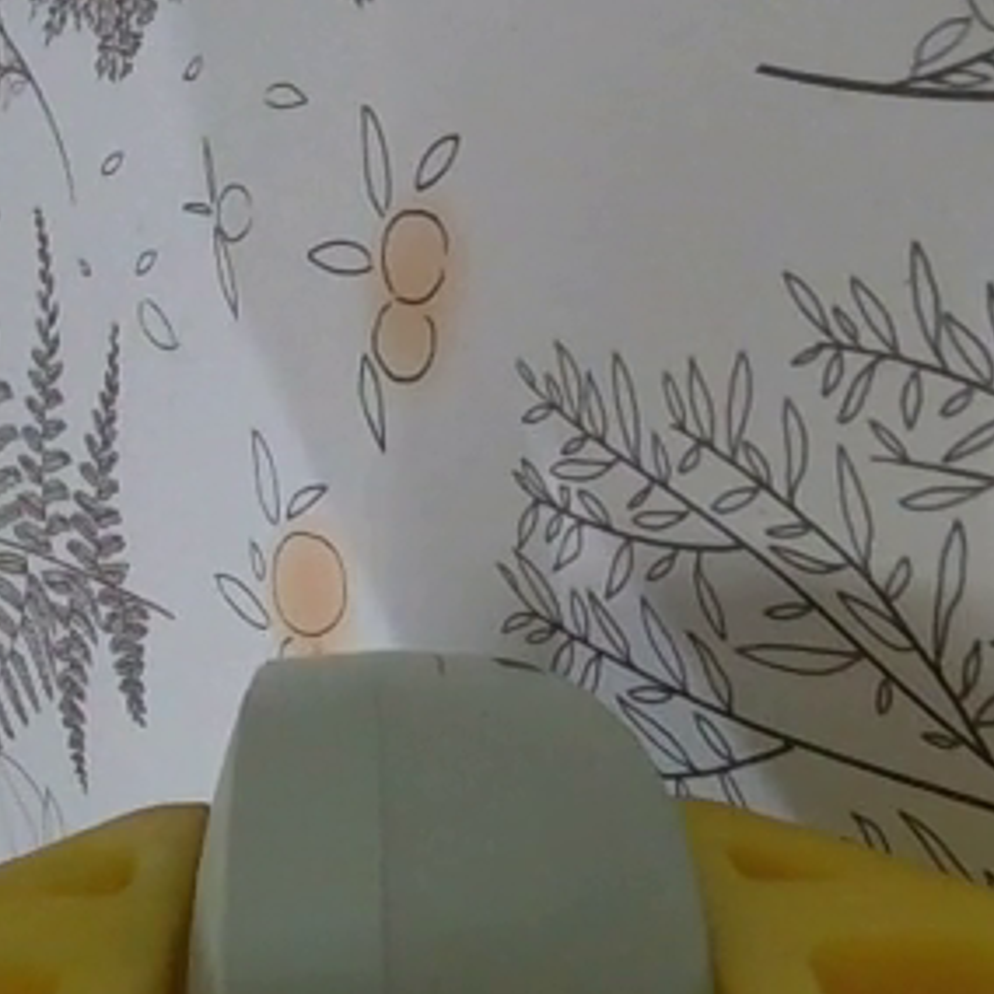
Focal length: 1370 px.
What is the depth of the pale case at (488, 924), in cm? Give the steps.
Physical size: about 2.8 cm
Edge pixels: (194, 924), (705, 924)
Size in pixels = 705 - 194 = 511 px
Distance from the camera = focal length * physical size / size in pixels = 1370 * 2.8 / 511 = 7.5 cm
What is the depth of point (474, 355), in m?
0.123
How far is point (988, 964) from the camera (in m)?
0.070
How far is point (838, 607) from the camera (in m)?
0.095
